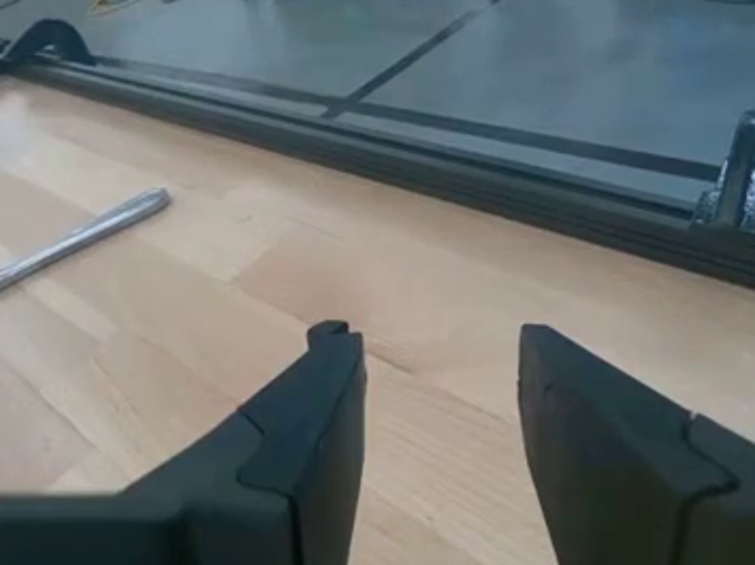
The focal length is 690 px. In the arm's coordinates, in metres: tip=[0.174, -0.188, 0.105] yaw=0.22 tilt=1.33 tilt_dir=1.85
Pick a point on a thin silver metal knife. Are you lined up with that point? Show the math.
Thin silver metal knife: pixel (150, 201)
Going straight down, the gripper lands: below the picture
Offset right in the picture ≈ -0.173 m
Offset up in the picture ≈ 0.279 m
Picture right, in the arm's axes = (cos(yaw), sin(yaw)) = (cos(0.22), sin(0.22)) = (0.976, 0.218)
Picture up, in the arm's axes = (-sin(yaw), cos(yaw)) = (-0.218, 0.976)
Move = offset right * picture right + offset up * picture up = -0.173 * (0.976, 0.218) + 0.279 * (-0.218, 0.976) = (-0.230, 0.235) m
Target = tip + move = (0.174, -0.188) + (-0.230, 0.235) = (-0.056, 0.047) m
Length of the move = sqrt((-0.230)^2 + 0.235^2) = 0.329 m
Lined up (within 0.02 m)? 0.329 >= 0.02, so no
